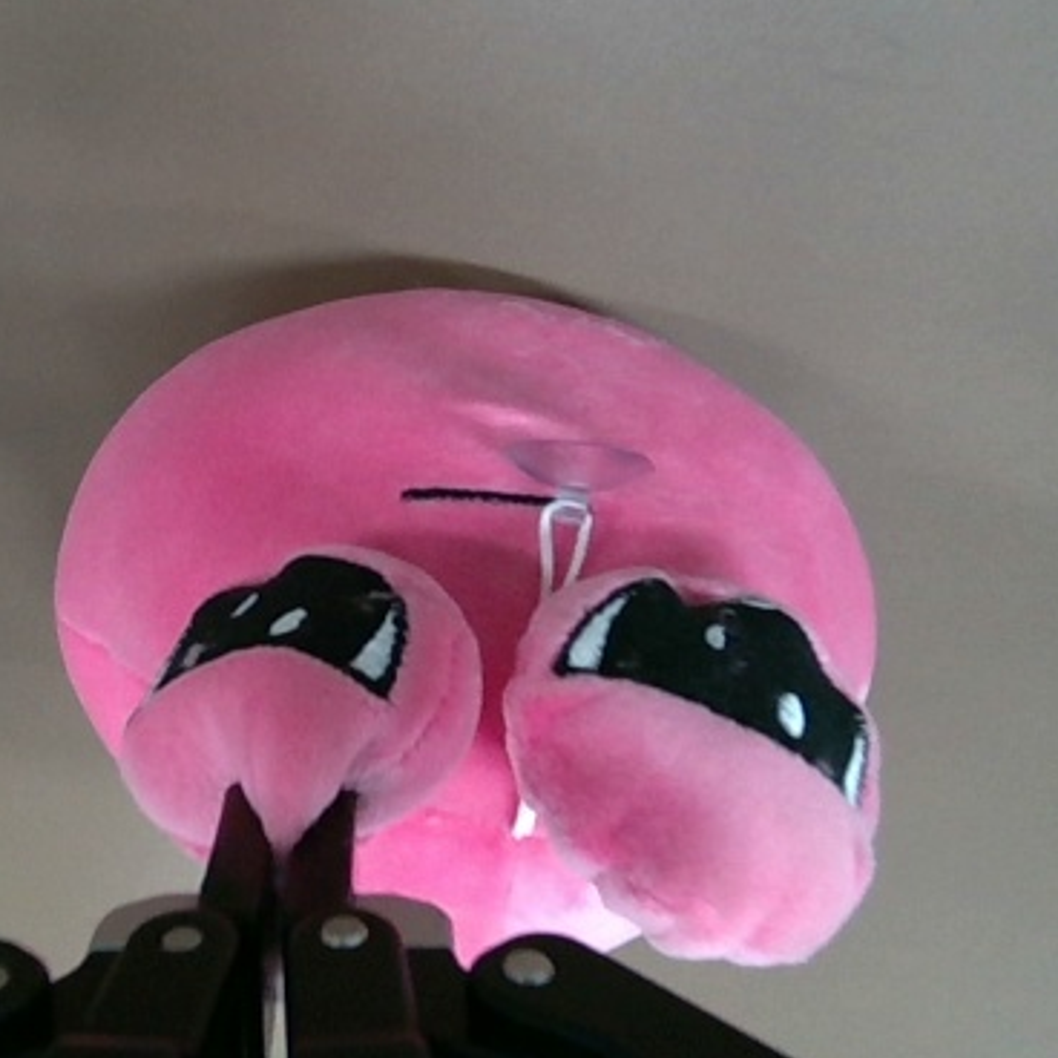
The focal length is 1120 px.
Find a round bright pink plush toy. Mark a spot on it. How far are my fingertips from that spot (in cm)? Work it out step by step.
Where the fingertips would meet: pixel (290, 846), depth ≈ 16.4 cm
Round bright pink plush toy: pixel (455, 559), depth ≈ 19.7 cm
Ahead = object depth - fingertip depth = 19.7 - 16.4 = 3.3 cm
Right of the fingertips ≈ 2.7 cm
Down from the fingertips ≈ -3.9 cm
Straight-line distance = √(ahead² + right² + down²) = √(3.3² + 2.7² + (-3.9)²) = 5.8 cm
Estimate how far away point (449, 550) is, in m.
0.20
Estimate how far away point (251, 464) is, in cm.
21.5
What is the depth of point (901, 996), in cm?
42.1
